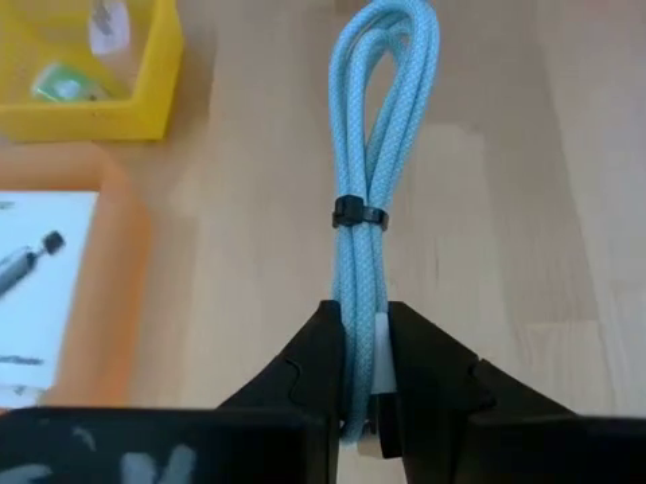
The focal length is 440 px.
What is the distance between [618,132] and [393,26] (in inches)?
8.96

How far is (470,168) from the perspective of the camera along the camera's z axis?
274 mm

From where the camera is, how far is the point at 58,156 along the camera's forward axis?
9.72 inches

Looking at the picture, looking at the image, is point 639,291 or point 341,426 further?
point 639,291

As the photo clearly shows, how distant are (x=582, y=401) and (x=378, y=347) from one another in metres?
0.187

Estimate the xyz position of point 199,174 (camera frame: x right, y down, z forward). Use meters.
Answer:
(-0.084, -0.046, 0.295)

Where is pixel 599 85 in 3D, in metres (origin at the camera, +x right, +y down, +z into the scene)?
(0.178, -0.101, 0.284)

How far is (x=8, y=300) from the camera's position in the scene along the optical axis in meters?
0.253

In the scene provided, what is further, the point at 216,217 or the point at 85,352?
the point at 216,217

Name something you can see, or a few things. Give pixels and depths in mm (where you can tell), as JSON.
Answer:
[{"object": "table", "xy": [576, 202], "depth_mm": 260}, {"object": "light-blue cord", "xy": [377, 148]}]

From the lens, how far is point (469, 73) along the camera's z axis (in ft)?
0.977

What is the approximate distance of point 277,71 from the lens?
1.038 feet

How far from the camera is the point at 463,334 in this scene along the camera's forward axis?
0.242 meters

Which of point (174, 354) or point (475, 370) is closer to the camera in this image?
point (475, 370)

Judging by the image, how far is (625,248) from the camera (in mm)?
248

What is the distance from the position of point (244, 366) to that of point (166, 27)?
0.228 metres

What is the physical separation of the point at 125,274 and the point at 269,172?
11.0 centimetres

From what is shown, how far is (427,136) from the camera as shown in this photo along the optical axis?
285 mm
